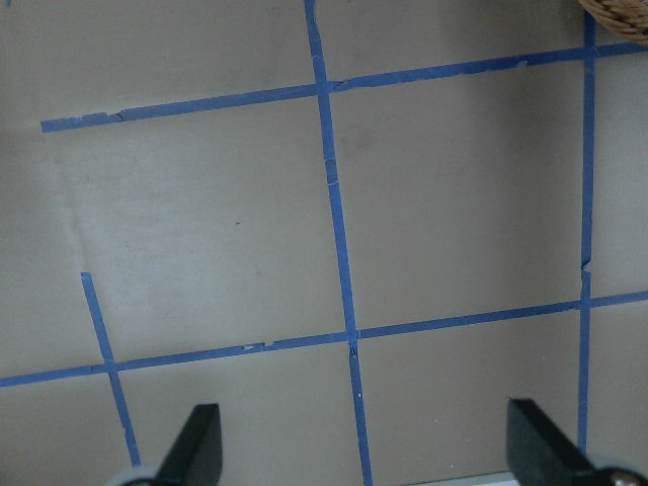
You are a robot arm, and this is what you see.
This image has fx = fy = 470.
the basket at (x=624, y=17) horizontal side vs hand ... Right
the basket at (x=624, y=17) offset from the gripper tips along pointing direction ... 20.0 centimetres
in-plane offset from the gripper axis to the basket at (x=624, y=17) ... Right by 20.2 centimetres and up by 19.9 centimetres
